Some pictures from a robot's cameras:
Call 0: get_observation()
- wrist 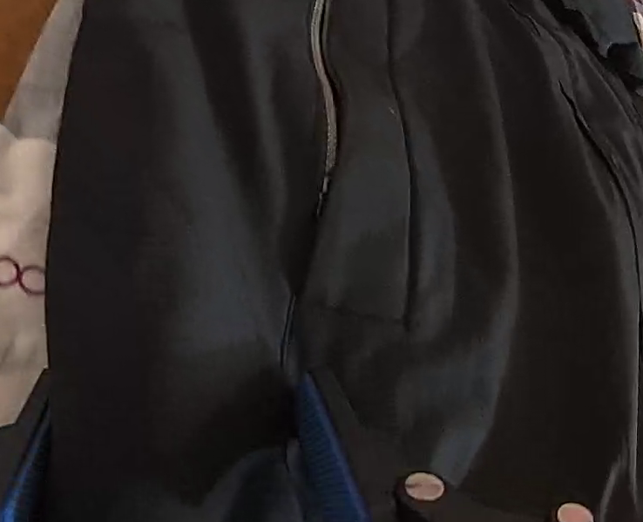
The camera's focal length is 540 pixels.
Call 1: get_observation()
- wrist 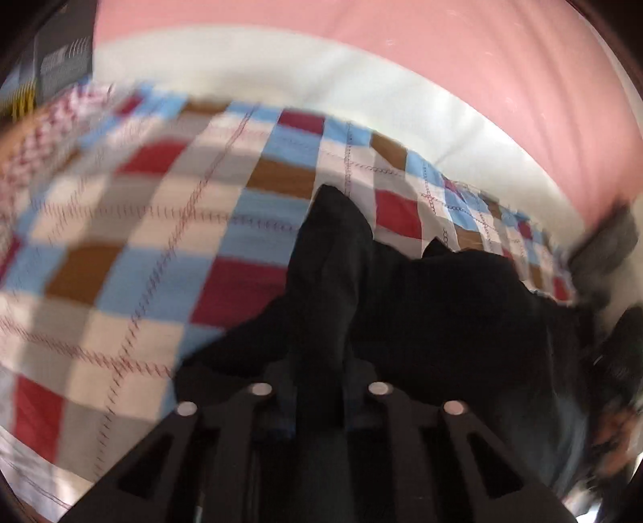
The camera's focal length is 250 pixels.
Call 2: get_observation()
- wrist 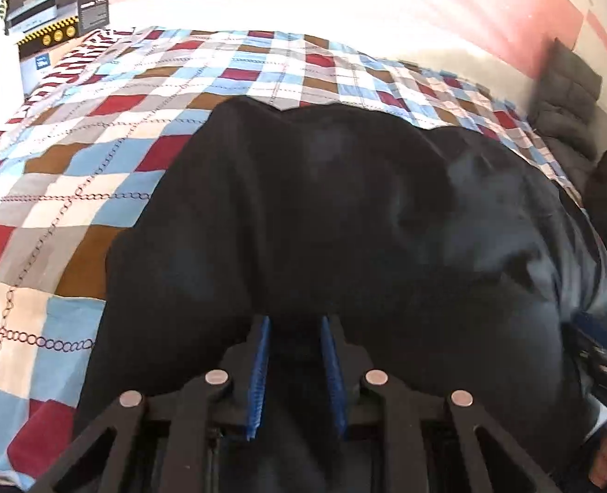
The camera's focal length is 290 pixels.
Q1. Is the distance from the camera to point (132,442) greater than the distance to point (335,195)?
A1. no

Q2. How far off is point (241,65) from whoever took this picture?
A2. approx. 0.486 m

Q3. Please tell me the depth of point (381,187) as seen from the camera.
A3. approx. 0.181 m

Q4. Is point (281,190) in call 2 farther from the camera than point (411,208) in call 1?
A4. no

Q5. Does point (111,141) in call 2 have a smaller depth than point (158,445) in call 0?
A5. no

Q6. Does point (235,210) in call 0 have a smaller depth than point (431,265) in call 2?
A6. yes

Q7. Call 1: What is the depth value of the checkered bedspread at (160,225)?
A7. approx. 0.195 m

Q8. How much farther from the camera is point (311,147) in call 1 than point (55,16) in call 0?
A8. 0.144 m

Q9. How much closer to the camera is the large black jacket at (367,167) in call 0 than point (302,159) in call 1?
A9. 0.129 m

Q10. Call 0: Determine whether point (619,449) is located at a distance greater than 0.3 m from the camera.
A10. no

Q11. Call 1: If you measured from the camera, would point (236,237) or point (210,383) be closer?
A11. point (210,383)

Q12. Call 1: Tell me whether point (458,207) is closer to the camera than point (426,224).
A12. no

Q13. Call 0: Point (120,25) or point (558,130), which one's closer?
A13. point (120,25)

